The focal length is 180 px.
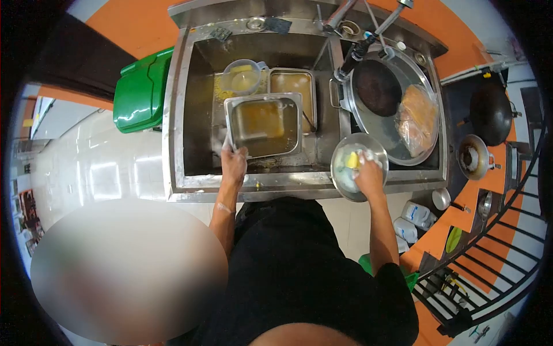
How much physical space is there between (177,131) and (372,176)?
23.41 inches

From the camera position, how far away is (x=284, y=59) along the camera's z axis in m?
0.685

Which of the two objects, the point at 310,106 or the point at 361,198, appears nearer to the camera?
the point at 361,198

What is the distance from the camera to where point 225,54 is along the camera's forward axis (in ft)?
1.951

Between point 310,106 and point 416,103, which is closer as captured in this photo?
point 416,103

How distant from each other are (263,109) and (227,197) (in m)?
0.259

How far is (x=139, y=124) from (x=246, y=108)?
552mm

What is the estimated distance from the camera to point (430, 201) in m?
1.114

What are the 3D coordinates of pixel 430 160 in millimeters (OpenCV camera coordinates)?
(684, -82, 600)

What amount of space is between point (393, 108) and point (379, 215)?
516 mm

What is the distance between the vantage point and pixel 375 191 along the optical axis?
40.7 centimetres

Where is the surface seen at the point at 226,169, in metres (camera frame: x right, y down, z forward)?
(-0.123, -0.019, 0.381)

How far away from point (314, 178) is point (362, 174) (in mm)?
154

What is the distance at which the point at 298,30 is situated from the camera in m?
0.461

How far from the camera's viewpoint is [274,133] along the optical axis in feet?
1.614

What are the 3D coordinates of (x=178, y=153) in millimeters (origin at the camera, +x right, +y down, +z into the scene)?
(-332, -80, 492)

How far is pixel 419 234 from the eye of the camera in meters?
1.150

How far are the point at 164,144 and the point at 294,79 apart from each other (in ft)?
2.001

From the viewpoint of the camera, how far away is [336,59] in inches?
19.55

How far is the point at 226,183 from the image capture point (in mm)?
378
